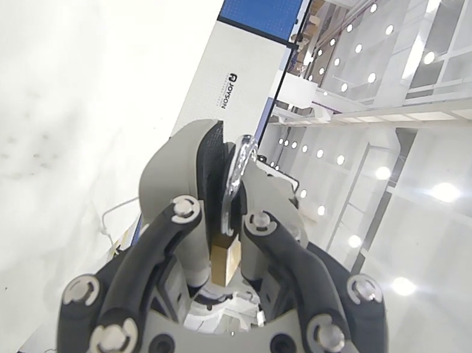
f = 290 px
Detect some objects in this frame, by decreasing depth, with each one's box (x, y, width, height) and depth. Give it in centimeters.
- ceiling light: [392, 277, 25, 19], 441.0 cm
- ceiling light: [430, 183, 31, 20], 414.7 cm

